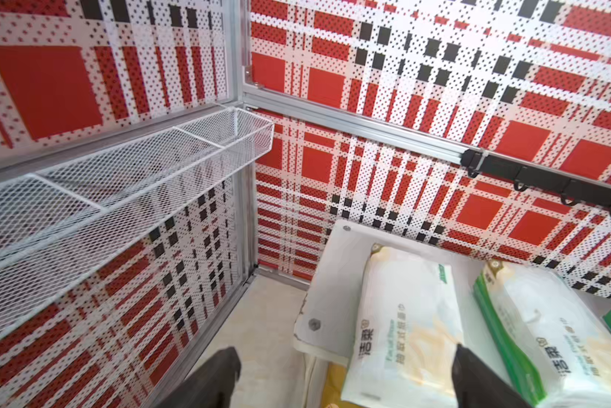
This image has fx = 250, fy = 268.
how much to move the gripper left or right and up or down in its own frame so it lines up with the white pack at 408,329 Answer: right by 2.0 in, then down by 2.8 in
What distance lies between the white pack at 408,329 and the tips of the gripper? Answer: 4.6 in
